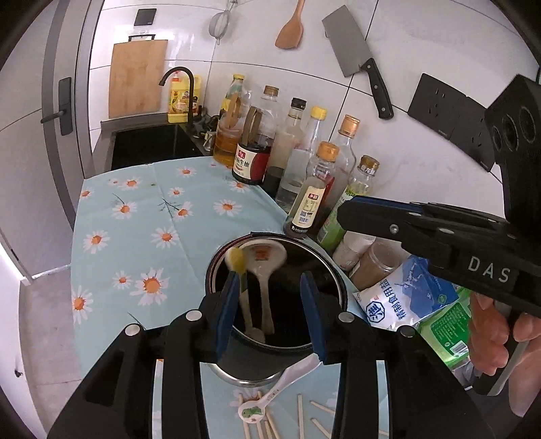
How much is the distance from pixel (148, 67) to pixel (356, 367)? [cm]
106.8
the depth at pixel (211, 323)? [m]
0.075
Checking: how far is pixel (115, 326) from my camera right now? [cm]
20.2
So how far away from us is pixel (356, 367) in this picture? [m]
0.050
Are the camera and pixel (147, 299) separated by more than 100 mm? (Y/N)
Y
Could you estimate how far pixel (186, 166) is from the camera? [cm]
54.2
